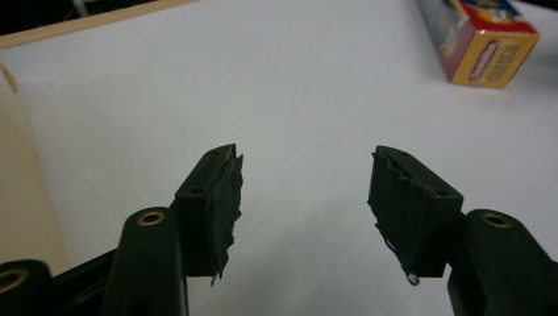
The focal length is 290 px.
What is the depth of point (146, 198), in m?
0.19
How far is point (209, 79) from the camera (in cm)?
28.1
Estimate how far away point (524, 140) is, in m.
0.23
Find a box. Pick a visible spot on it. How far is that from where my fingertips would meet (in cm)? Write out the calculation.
Where the fingertips would meet: pixel (304, 163), depth ≈ 11.2 cm
Box: pixel (484, 38), depth ≈ 24.6 cm
Forward = object depth - fingertip depth = 24.6 - 11.2 = 13.4 cm
Right of the fingertips ≈ 16.9 cm
Down from the fingertips ≈ -10.6 cm
Distance = √(forward² + right² + down²) = √(13.4² + 16.9² + (-10.6)²) = 24.0 cm
